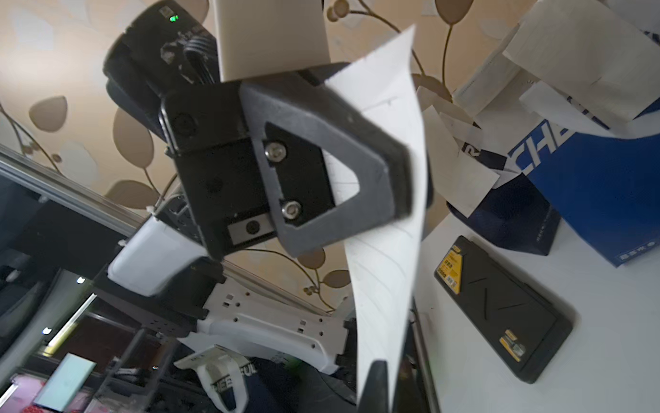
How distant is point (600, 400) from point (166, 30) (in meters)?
0.47

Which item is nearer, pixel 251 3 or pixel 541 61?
pixel 251 3

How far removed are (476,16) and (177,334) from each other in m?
0.66

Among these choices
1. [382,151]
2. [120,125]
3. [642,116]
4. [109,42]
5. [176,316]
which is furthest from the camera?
[120,125]

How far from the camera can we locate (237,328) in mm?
468

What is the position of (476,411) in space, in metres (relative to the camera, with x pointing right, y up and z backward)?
(0.195, -0.252, -0.407)

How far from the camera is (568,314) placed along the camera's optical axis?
353mm

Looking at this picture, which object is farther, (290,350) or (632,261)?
(290,350)

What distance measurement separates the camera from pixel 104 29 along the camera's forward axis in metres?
0.60

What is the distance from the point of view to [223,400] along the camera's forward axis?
0.77 meters

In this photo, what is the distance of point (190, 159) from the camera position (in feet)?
0.51

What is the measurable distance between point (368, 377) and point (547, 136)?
0.32 meters

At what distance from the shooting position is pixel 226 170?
0.526 ft

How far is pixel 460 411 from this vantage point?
429mm

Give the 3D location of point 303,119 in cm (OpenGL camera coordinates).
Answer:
(-0.8, 2.8, -11.4)

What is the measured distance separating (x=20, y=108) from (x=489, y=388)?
913 millimetres

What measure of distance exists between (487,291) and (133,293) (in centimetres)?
46.2

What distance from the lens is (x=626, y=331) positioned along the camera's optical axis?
0.962ft

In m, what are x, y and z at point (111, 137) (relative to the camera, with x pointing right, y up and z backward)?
(-0.416, 0.129, -0.704)

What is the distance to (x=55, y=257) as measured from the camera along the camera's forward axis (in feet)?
2.97

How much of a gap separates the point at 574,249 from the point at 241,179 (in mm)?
430

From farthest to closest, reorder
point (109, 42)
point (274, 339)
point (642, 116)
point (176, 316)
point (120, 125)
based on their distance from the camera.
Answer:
point (120, 125) > point (109, 42) > point (274, 339) > point (176, 316) > point (642, 116)
